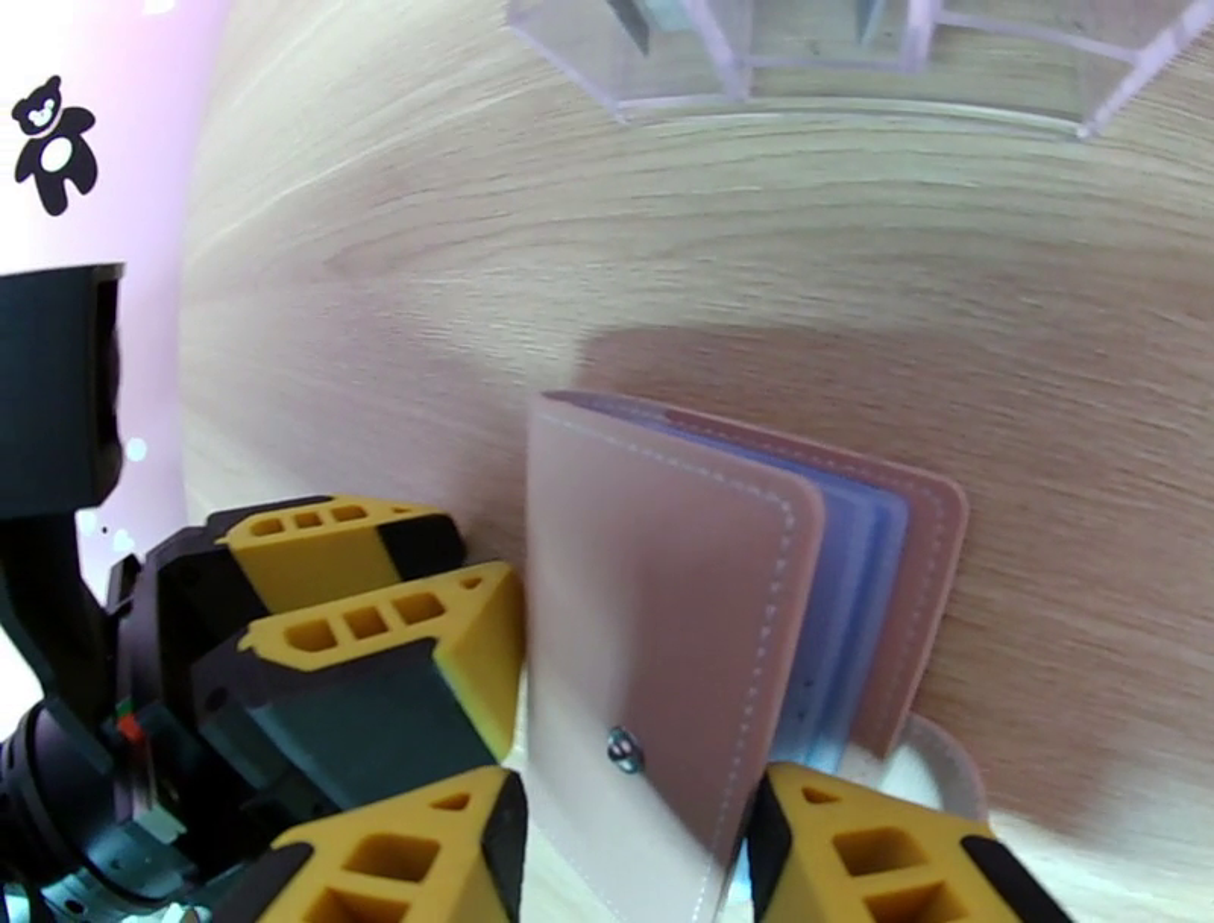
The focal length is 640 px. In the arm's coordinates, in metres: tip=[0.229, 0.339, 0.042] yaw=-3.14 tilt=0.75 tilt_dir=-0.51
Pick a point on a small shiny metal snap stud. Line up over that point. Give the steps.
Small shiny metal snap stud: at (624, 746)
Spot straight below the gripper: (659, 781)
Offset right in the picture ≈ -0.008 m
Offset up in the picture ≈ 0.003 m
Picture right, in the arm's axes = (cos(yaw), sin(yaw)) = (cos(-3.14), sin(-3.14)) = (-1.000, -0.002)
Picture up, in the arm's axes = (-sin(yaw), cos(yaw)) = (0.002, -1.000)
Move = offset right · picture right + offset up · picture up = -0.008 · (-1.000, -0.002) + 0.003 · (0.002, -1.000) = (0.008, -0.003) m
New position = tip + move = (0.229, 0.339) + (0.008, -0.003) = (0.237, 0.336) m
Distance to move = √(0.008² + (-0.003)²) = 0.009 m
Already lined up (within 0.02 m)? 0.009 < 0.02, so yes
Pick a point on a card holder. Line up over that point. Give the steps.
Card holder: at (669, 606)
Spot straight below the gripper: (659, 781)
Offset right in the picture ≈ 0.001 m
Offset up in the picture ≈ 0.031 m
Picture right, in the arm's axes = (cos(yaw), sin(yaw)) = (cos(-3.14), sin(-3.14)) = (-1.000, -0.002)
Picture up, in the arm's axes = (-sin(yaw), cos(yaw)) = (0.002, -1.000)
Move = offset right · picture right + offset up · picture up = 0.001 · (-1.000, -0.002) + 0.031 · (0.002, -1.000) = (-0.001, -0.031) m
New position = tip + move = (0.229, 0.339) + (-0.001, -0.031) = (0.228, 0.308) m
Distance to move = √((-0.001)² + (-0.031)²) = 0.031 m
Already lined up (within 0.02 m)? 0.031 ≥ 0.02, so no
